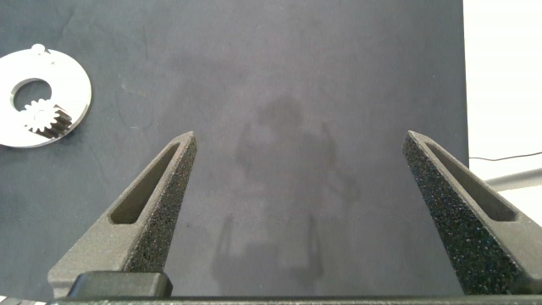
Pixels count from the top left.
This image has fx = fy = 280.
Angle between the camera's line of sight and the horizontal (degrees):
74
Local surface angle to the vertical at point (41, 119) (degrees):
84
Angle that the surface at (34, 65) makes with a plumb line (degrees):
88
